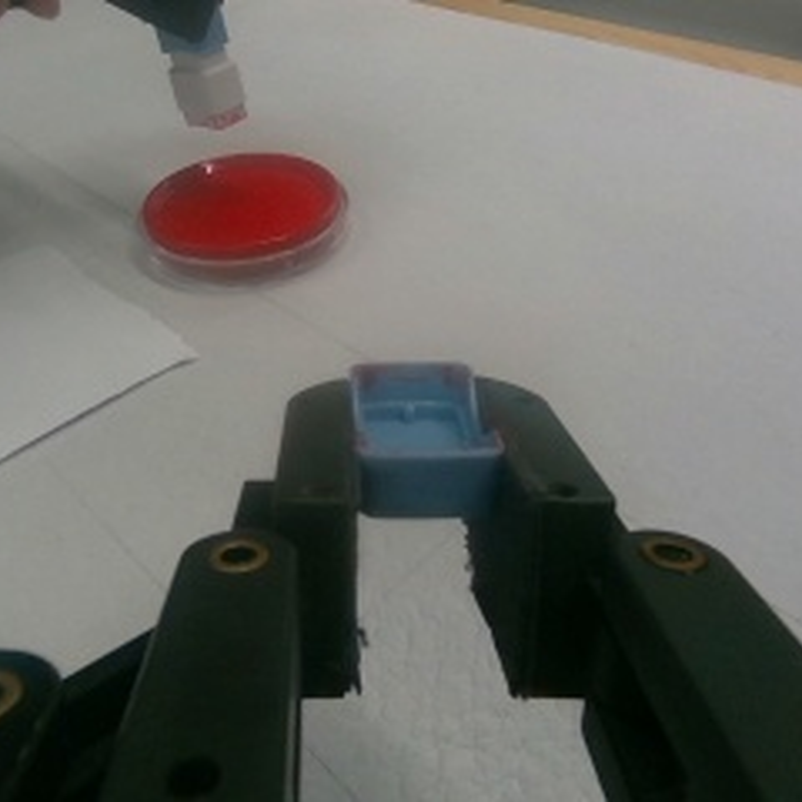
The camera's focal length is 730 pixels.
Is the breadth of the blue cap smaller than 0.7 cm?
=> No
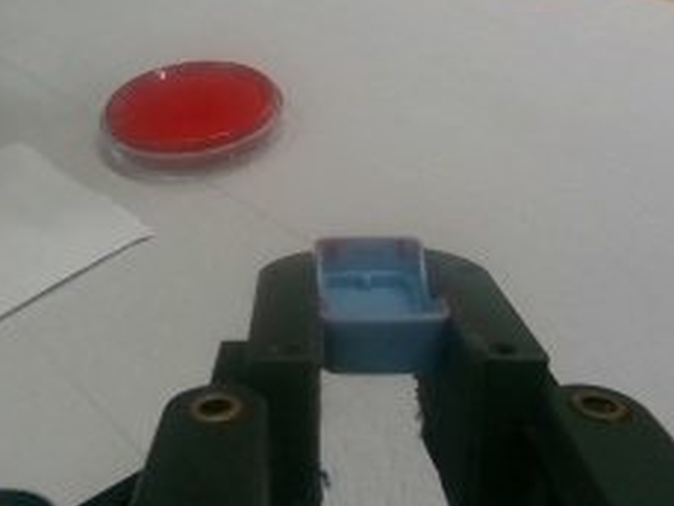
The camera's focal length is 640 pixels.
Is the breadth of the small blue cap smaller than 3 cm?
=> Yes
